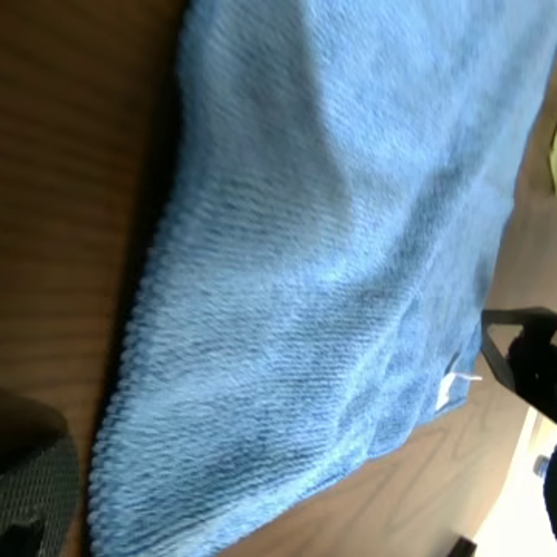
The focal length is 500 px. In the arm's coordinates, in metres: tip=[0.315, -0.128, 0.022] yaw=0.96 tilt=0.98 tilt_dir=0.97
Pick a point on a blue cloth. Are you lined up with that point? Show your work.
Blue cloth: at (361, 101)
Going straight down, the gripper lands at: (170, 389)
Error right in the picture ≈ 0.081 m
Error up in the picture ≈ 0.055 m
Picture right, in the arm's axes = (cos(yaw), sin(yaw)) = (cos(0.96), sin(0.96)) = (0.574, 0.819)
Picture up, in the arm's axes = (-sin(yaw), cos(yaw)) = (-0.819, 0.574)
Move = error right * picture right + error up * picture up = 0.081 * (0.574, 0.819) + 0.055 * (-0.819, 0.574) = (0.001, 0.098) m
Target = tip + move = (0.315, -0.128) + (0.001, 0.098) = (0.316, -0.030) m
Distance to move = sqrt(0.001^2 + 0.098^2) = 0.098 m
Lined up (within 0.02 m)? 0.098 >= 0.02, so no
